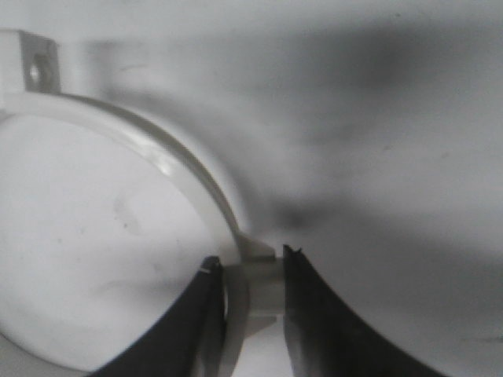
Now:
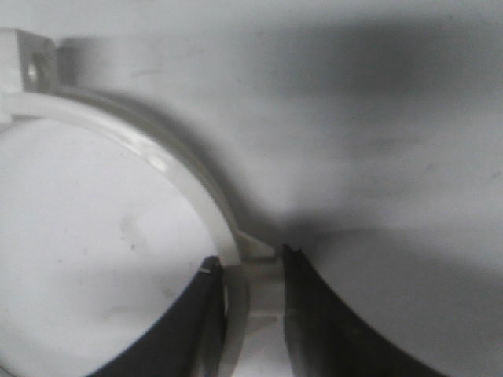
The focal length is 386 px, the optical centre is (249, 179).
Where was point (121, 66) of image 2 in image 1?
[112, 61]
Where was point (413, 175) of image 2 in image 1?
[375, 157]
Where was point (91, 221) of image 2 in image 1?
[87, 202]
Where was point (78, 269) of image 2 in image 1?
[76, 247]
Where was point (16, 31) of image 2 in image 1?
[19, 33]
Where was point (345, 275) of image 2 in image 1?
[317, 248]
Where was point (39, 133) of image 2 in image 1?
[39, 123]
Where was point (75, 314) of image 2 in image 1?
[73, 288]
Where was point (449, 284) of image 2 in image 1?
[409, 255]
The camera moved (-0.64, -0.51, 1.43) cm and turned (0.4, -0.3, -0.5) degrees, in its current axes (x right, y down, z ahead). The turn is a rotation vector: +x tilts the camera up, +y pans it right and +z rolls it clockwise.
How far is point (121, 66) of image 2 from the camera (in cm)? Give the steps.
Same point in image 1: (112, 61)
Lens distortion: small
With the camera's turn undone = (112, 61) rotated by (-0.4, 0.3, 0.5) degrees = (116, 63)
Disparity in x = 116 - 121 = -5 px, too small to triangulate
Depth by eye ≈ 12.4 cm
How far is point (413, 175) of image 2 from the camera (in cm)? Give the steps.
Same point in image 1: (375, 157)
Lens distortion: small
With the camera's turn undone = (375, 157) rotated by (-0.4, 0.3, 0.5) degrees = (377, 161)
Disparity in x = 377 - 413 = -36 px
Pixels from centre = 377 - 249 = 128 px
Depth = (focal length · move right - pixels from centre · move ahead) / disparity = (386 · (-0.64) - 128 · 1.43) / (-36) = (-247.04 - 183.04) / (-36) = -430.08 / (-36) = 11.9 cm
